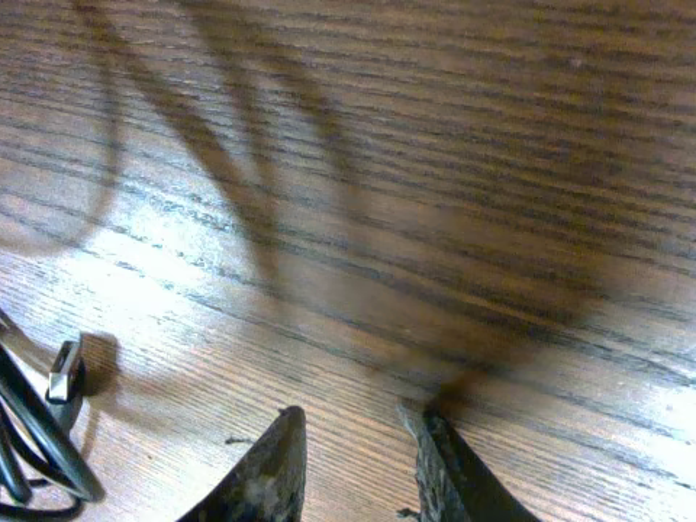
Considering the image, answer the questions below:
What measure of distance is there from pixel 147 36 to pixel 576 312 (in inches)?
3.46

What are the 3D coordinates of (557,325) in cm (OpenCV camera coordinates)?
(3.4, 1.0, 7.4)

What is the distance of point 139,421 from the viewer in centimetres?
14.5

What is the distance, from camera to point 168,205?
0.101 metres

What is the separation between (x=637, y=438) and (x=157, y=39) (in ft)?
0.355

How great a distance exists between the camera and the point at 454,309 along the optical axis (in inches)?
3.20

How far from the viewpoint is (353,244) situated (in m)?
0.085

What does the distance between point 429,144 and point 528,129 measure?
0.047 feet

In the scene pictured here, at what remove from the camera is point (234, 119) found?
8.5 centimetres

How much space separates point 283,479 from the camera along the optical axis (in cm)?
7.1

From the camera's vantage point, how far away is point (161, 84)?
0.292 feet

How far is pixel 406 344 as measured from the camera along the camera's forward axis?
0.292 feet

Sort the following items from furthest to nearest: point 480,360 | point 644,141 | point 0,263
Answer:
point 0,263 > point 480,360 > point 644,141

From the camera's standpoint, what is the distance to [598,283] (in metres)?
0.069

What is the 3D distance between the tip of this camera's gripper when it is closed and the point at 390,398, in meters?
0.008

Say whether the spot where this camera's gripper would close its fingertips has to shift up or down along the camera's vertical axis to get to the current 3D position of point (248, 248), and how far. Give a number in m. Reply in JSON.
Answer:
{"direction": "up", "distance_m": 0.037}

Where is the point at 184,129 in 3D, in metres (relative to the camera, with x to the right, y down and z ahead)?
(-0.031, -0.025, 0.091)

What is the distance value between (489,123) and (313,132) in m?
0.029

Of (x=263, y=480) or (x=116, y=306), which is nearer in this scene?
(x=263, y=480)

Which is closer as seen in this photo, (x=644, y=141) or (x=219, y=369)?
(x=644, y=141)

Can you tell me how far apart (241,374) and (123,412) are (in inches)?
2.29

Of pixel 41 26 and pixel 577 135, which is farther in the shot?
pixel 41 26

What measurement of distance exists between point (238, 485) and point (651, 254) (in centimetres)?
6.5

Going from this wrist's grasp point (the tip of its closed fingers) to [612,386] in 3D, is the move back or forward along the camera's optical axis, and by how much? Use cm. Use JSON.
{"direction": "back", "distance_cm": 2.1}

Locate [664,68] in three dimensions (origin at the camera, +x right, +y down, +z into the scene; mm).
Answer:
(38, -23, 55)

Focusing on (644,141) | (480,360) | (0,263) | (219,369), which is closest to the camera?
(644,141)

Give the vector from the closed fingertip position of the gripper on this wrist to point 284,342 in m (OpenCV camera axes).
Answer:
(-0.017, -0.017, 0.008)
